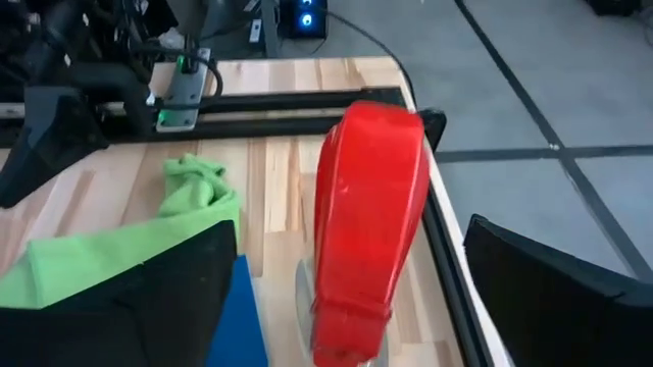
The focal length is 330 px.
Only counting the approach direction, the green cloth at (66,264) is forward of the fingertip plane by 7.7 inches.
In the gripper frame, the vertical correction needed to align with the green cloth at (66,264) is 5.8 inches down.
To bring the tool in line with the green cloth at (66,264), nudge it left.
